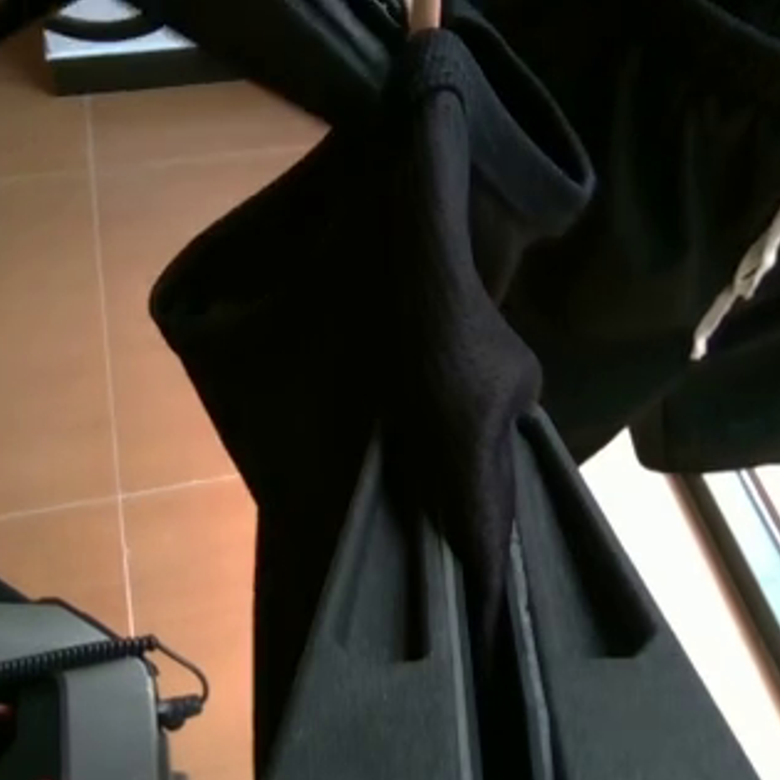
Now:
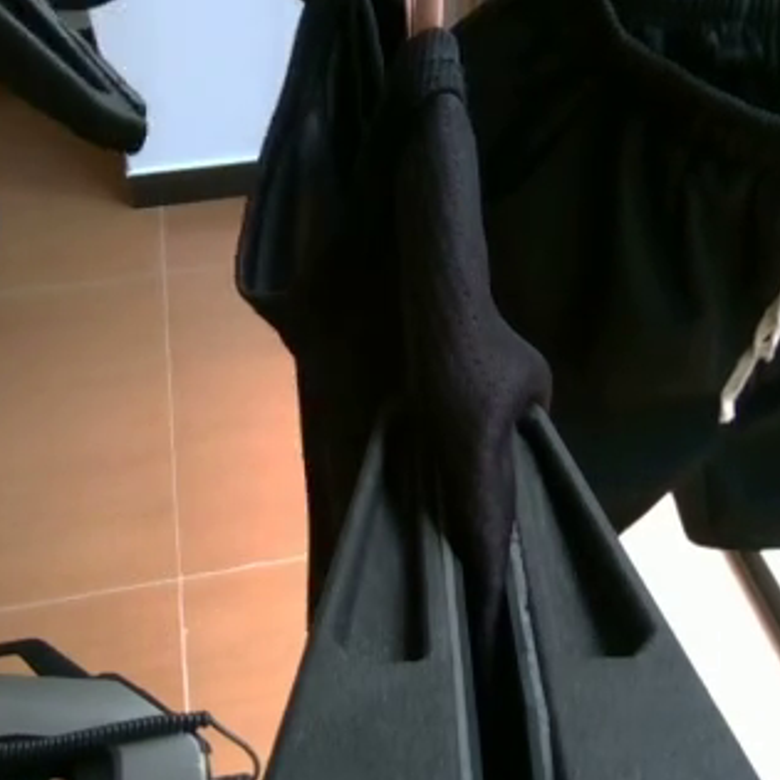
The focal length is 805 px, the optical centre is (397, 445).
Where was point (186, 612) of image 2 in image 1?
[128, 532]
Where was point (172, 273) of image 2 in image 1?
[99, 171]
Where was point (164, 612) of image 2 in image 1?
[104, 532]
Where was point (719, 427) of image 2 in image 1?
[688, 363]
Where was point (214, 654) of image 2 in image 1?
[158, 574]
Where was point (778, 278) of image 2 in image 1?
[767, 216]
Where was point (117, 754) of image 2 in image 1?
[62, 680]
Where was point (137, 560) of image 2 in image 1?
[73, 478]
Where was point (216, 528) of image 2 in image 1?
[156, 445]
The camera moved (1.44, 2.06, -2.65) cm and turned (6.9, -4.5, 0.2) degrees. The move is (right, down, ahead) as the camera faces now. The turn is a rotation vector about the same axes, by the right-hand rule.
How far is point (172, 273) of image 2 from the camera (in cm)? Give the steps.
Match in image 1: (99, 171)
Lens distortion: small
Corrected for the turn = (99, 171) rotated by (-6.9, 4.5, -0.2) degrees = (177, 282)
Disparity in y = 282 − 273 = 9 px, too small to triangulate
Depth ≈ 192.0 cm
